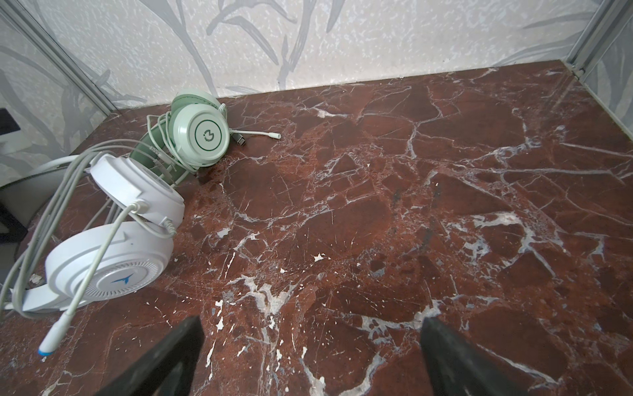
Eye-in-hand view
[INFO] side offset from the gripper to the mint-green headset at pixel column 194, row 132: 19.0 cm left
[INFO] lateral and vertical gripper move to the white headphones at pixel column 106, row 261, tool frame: 18.0 cm left; 5.0 cm down
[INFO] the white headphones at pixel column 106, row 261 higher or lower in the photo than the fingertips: higher
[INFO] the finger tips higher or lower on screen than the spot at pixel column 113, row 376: higher
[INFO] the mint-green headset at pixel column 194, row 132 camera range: 38.2 cm
